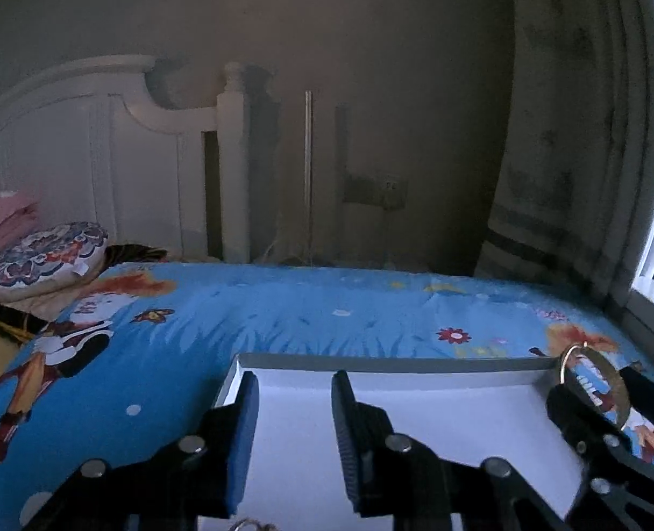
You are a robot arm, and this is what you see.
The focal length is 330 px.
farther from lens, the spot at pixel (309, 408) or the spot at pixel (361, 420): The spot at pixel (309, 408).
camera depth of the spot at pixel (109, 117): 79 centimetres.
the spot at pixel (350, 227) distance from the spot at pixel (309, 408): 75 centimetres.
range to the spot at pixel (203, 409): 22 centimetres.
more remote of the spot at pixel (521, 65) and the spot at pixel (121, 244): The spot at pixel (121, 244).
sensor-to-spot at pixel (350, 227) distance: 95 centimetres.
